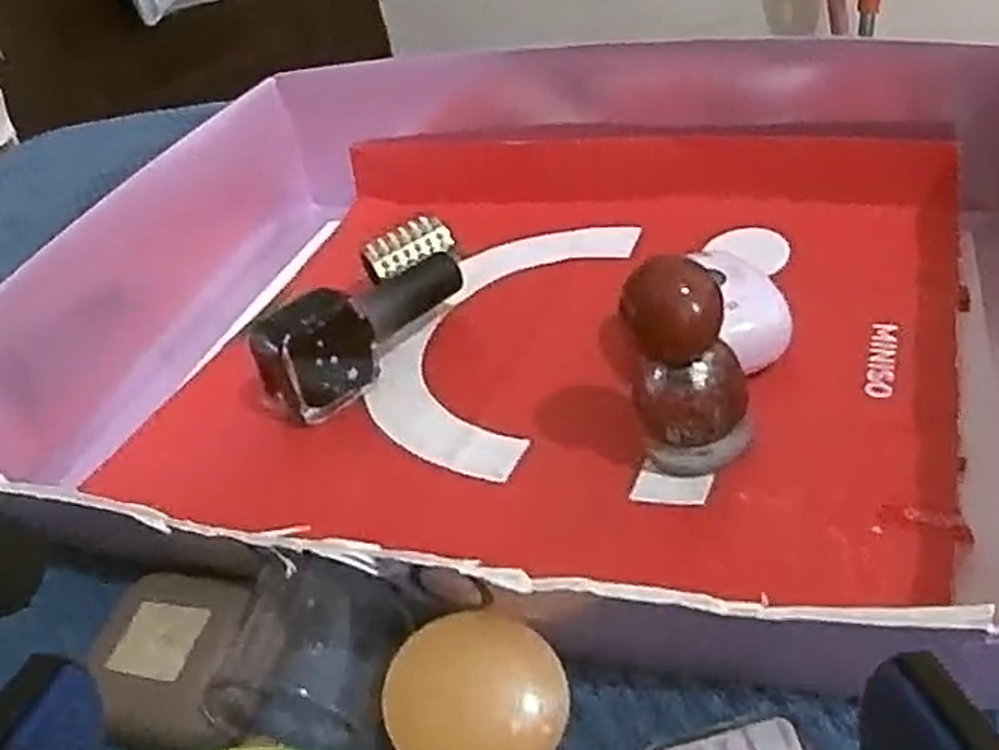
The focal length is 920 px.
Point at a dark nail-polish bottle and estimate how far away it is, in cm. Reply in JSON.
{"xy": [349, 339], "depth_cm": 29.3}
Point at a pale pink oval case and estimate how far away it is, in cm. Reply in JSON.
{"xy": [756, 315], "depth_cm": 25.7}
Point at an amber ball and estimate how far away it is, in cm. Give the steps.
Pixel: (476, 699)
Edge pixels: (390, 659), (566, 729)
Span in pixels = sqrt((566 - 390)^2 + (729 - 659)^2) = 189 px
Real span: about 3.9 cm
Distance = focal length * real span / span in pixels = 920 * 3.9 / 189 = 19.0 cm
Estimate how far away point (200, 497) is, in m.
0.275
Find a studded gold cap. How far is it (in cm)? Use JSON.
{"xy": [402, 250], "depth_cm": 32.8}
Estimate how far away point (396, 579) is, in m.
0.191
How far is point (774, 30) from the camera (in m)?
1.308
